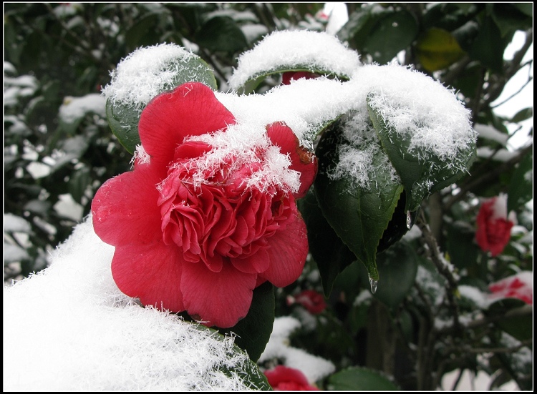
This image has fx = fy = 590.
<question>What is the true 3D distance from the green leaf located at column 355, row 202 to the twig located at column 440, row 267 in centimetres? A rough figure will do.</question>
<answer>roughly 13 cm</answer>
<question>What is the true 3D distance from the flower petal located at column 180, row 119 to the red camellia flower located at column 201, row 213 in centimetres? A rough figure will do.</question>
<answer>roughly 4 cm</answer>
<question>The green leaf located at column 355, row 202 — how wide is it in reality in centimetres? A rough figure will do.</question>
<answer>roughly 3 cm</answer>
